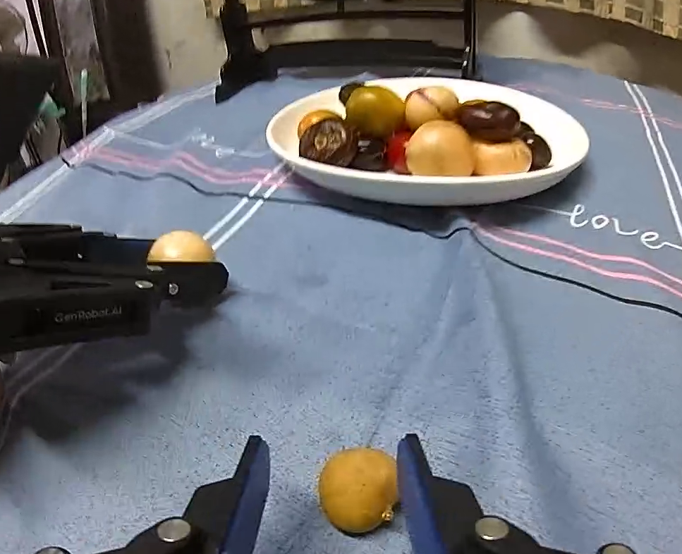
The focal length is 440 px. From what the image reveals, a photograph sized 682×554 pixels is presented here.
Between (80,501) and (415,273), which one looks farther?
(415,273)

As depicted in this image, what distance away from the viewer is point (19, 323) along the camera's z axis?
0.359 feet

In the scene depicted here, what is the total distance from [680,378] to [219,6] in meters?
1.526

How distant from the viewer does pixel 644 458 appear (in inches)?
4.79

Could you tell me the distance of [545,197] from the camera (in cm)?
27.0

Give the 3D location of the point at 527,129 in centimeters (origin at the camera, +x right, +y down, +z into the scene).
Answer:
(14.1, -11.7, 29.8)

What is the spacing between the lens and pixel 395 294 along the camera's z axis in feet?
0.695

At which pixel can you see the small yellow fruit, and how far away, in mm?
(357, 489), 115 mm

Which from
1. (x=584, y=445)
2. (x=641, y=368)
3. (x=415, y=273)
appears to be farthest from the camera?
(x=415, y=273)

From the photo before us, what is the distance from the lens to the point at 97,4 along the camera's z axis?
119.1 centimetres

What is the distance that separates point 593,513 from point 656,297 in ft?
0.417

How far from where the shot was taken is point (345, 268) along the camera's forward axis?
233mm

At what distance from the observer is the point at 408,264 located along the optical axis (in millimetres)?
230

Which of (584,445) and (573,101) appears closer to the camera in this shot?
(584,445)

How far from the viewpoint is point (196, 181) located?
1.126 ft

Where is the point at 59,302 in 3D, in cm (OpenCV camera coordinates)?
(-9.1, 0.5, 11.9)

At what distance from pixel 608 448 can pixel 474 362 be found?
0.213 feet

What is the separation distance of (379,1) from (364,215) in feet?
3.195
